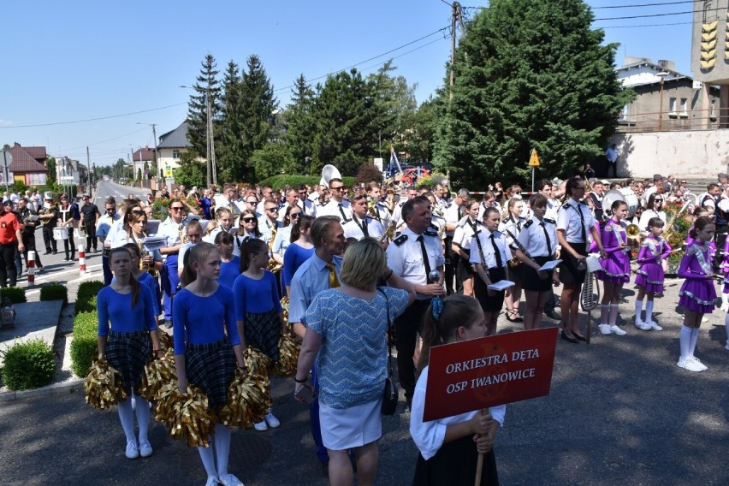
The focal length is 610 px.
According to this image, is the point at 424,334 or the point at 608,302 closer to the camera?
the point at 424,334

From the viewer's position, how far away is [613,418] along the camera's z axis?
224 inches

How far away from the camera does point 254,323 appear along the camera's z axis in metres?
5.50

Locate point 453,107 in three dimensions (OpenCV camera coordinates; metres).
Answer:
(4.29, -6.51, 29.38)

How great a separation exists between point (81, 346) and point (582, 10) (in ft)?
89.5

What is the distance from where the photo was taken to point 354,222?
8008 mm

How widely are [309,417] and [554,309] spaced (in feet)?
17.2

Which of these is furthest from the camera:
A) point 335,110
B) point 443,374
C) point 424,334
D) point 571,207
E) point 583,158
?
point 335,110

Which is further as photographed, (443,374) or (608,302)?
(608,302)

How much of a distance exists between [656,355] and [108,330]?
627 cm

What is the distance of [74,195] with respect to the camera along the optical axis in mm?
61688

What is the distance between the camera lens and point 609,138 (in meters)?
30.1

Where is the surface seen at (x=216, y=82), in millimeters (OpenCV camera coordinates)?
(-17750, -19293, 73562)

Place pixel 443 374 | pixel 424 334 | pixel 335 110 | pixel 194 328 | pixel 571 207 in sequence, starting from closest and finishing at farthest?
1. pixel 443 374
2. pixel 424 334
3. pixel 194 328
4. pixel 571 207
5. pixel 335 110

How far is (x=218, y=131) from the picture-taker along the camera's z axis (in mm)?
68500

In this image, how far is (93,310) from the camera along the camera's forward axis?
912cm

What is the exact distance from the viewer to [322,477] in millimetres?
4688

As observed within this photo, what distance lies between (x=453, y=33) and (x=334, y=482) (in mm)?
26744

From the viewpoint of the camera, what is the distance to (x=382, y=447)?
17.0ft

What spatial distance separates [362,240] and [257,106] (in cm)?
6920

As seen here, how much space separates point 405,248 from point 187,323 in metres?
2.29

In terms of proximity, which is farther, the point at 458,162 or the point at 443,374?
the point at 458,162

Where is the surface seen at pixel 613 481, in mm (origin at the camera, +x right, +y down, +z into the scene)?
(1848, 1765, 4531)
